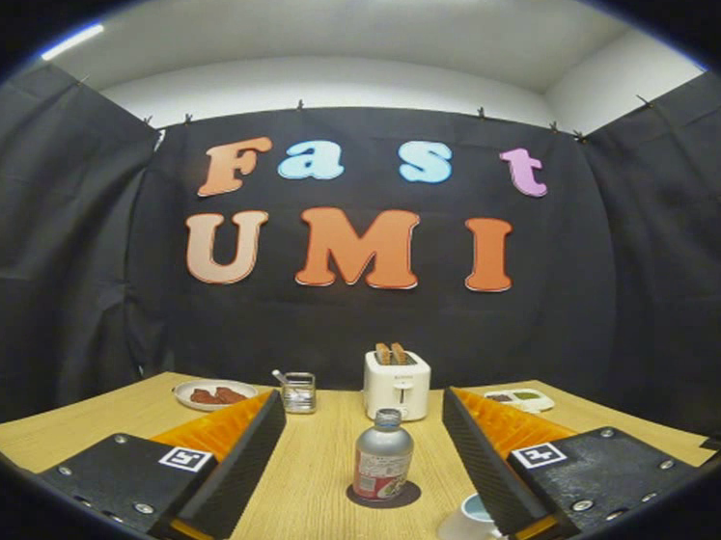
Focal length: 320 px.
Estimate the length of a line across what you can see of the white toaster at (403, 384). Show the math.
Physical size ≈ 13.6 cm
Edges: (364, 383), (429, 385)
Size in pixels = √((429 - 364)² + (385 - 383)²) = 65 px
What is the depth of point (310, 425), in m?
0.611
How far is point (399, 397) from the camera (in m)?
0.603
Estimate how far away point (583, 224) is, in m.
0.911
